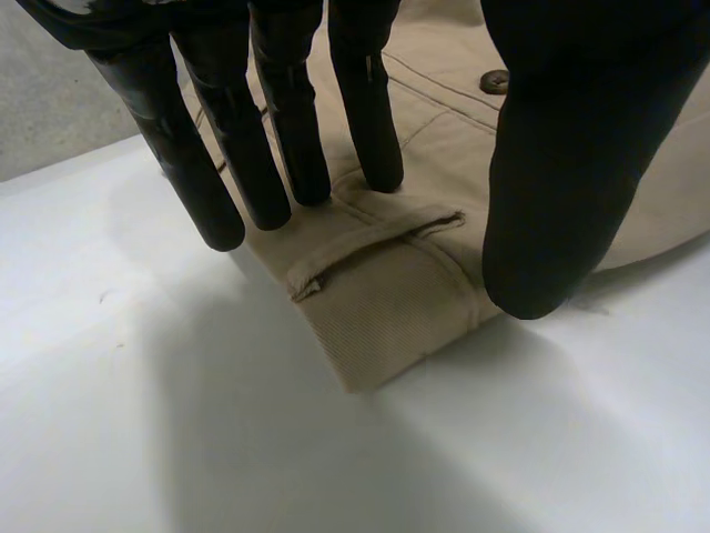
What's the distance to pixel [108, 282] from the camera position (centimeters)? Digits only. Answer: 40.0
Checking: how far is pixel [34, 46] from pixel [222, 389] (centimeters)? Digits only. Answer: 53.9
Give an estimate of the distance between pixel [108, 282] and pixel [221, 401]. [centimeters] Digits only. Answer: 18.9
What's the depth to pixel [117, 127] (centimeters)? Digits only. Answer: 62.4
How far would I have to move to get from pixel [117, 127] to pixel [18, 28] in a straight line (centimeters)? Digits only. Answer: 14.7
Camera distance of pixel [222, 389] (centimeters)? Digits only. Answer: 30.2
